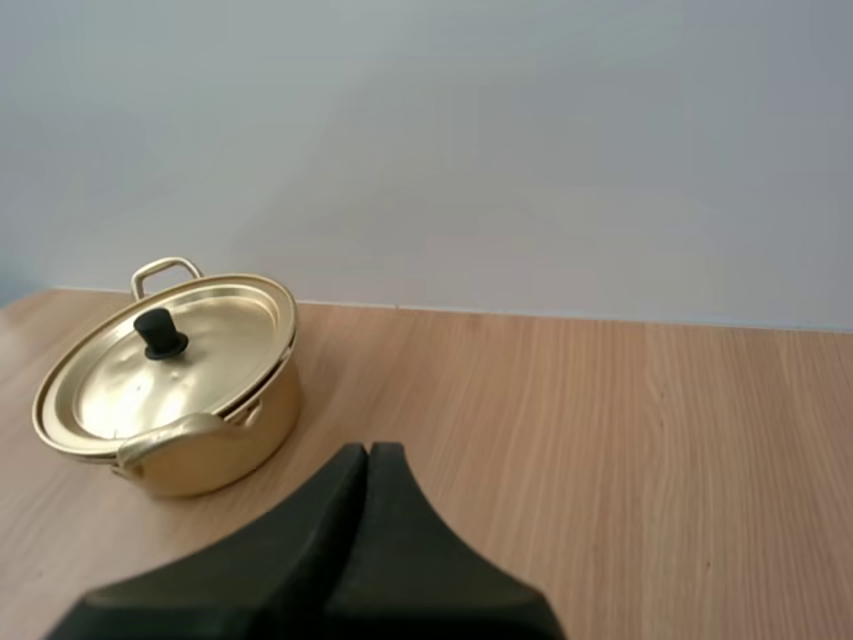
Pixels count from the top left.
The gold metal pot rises four inches from the tabletop.
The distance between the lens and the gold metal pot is twelve inches.
